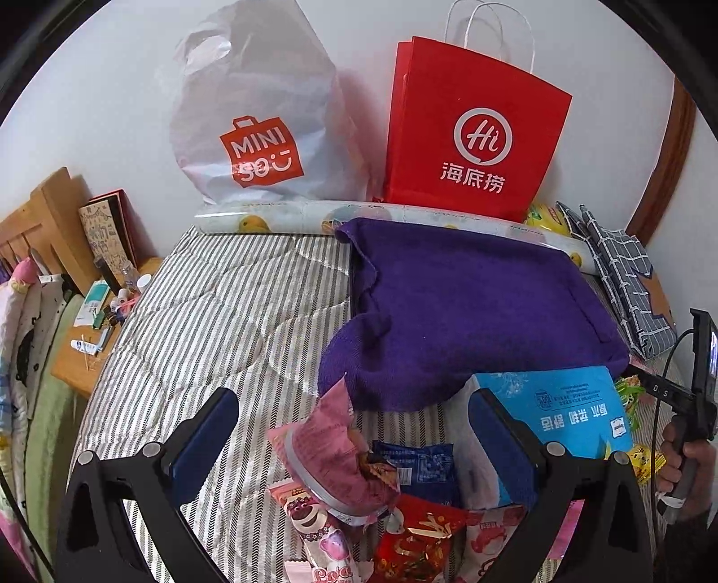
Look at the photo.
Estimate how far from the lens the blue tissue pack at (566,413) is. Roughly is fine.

approximately 0.13 metres

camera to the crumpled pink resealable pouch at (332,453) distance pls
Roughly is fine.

approximately 0.13 metres

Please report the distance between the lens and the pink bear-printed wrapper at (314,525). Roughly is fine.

approximately 0.12 metres

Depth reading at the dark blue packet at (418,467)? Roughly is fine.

approximately 0.15 metres

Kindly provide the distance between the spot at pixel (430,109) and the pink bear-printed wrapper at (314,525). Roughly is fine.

approximately 0.41 metres

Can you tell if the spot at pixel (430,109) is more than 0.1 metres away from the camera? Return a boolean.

true

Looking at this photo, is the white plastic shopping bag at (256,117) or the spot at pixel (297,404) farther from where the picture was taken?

the white plastic shopping bag at (256,117)

